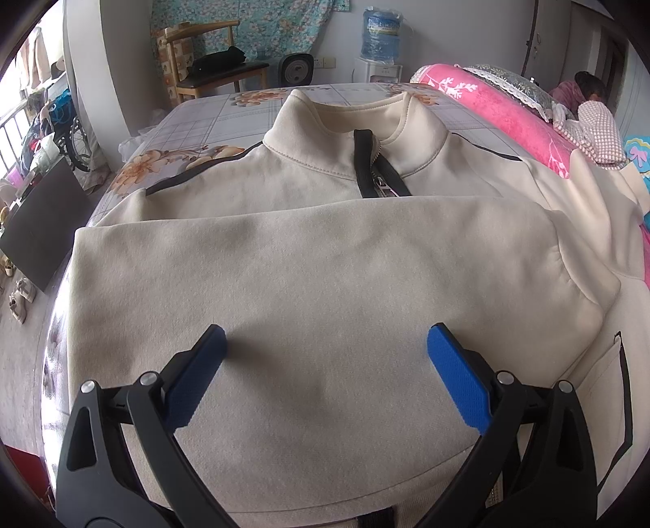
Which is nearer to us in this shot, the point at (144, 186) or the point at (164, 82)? point at (144, 186)
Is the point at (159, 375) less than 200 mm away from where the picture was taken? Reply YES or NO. YES.
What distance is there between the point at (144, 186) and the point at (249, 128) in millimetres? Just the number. 144
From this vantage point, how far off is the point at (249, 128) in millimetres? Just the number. 269
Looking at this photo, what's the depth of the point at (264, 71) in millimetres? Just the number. 934
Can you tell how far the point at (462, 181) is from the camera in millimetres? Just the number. 193
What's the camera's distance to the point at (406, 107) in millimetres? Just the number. 213
